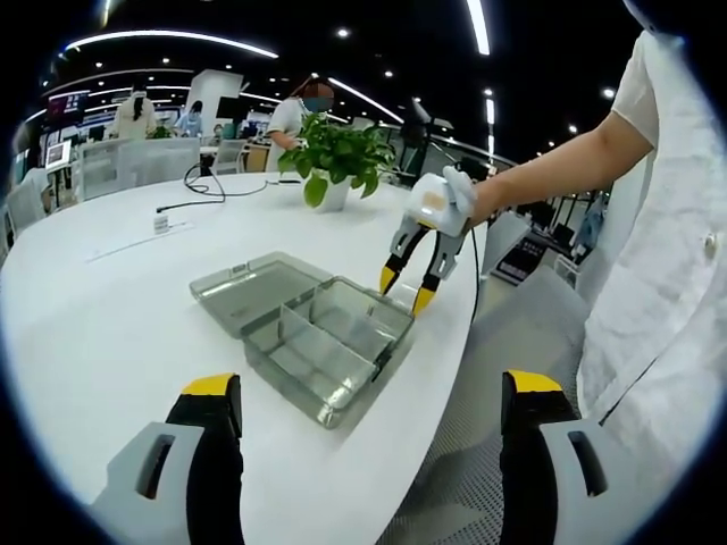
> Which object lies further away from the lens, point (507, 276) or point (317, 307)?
Point (507, 276).
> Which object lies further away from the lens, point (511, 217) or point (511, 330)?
Point (511, 217).
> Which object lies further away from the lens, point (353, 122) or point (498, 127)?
Point (353, 122).
